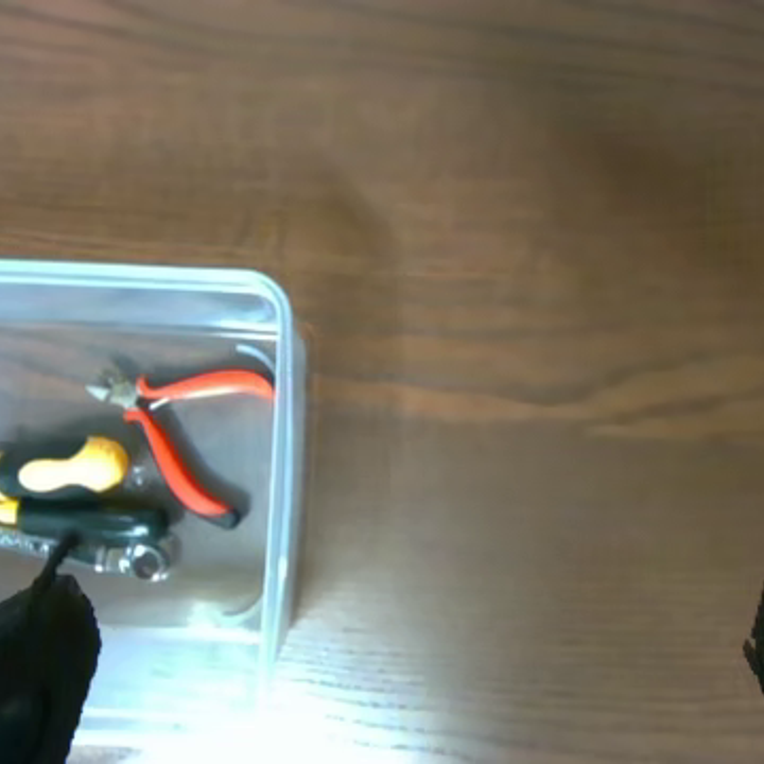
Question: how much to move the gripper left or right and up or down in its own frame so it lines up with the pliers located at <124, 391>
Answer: To line the gripper up with the pliers located at <124, 391> in its own frame, it should move 15.9 cm to the left and 8.8 cm down.

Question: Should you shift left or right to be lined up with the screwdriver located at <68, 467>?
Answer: It's left for the screwdriver located at <68, 467>.

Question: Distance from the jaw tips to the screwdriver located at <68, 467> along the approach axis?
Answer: The screwdriver located at <68, 467> is 21.9 cm ahead.

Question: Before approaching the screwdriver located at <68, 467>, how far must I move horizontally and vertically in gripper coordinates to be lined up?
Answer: Shift 17.6 cm to the left and 11.1 cm down.

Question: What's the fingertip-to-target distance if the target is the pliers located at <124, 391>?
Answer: Roughly 31.6 cm.

